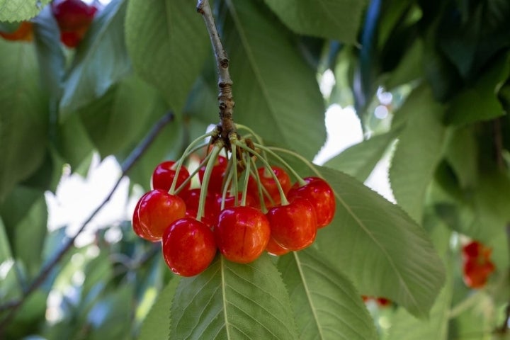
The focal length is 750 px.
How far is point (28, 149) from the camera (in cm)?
44.5
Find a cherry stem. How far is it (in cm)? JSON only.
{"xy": [207, 178], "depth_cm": 28.5}
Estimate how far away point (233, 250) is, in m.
0.28
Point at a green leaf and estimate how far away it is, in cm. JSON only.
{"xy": [380, 246], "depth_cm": 34.4}
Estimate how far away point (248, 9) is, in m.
0.43
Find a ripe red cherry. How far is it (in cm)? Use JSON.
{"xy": [241, 234], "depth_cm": 27.0}
